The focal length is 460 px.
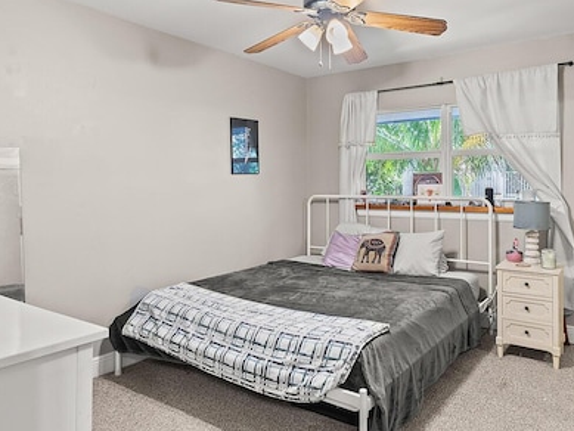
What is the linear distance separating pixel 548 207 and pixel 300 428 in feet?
7.61

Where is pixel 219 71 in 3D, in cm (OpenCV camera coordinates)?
(-57, -127, 413)

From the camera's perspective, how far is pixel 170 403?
114 inches

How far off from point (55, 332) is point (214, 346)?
1455mm

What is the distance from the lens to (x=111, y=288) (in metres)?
3.48

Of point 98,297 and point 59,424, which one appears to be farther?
point 98,297

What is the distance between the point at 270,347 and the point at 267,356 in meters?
0.04

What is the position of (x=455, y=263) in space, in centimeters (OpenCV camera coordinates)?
(151, 43, 395)

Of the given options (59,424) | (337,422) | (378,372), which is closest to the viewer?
(59,424)

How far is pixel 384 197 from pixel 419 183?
360 millimetres

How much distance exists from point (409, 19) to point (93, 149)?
2.27 meters

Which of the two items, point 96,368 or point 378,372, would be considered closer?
point 378,372

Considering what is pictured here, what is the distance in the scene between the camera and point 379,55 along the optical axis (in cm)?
407

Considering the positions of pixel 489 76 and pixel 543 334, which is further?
pixel 489 76

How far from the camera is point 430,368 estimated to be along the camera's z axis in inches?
99.9

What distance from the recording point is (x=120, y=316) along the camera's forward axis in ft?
10.7

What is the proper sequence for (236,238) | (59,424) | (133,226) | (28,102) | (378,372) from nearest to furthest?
(59,424)
(378,372)
(28,102)
(133,226)
(236,238)

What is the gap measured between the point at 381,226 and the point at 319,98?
158 centimetres

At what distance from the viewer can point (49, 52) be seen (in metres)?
3.11

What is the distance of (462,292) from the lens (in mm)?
3260

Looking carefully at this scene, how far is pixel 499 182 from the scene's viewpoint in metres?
3.79

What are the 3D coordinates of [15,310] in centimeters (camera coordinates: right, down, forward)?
(-79, 28, 148)

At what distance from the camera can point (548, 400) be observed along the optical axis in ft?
8.56
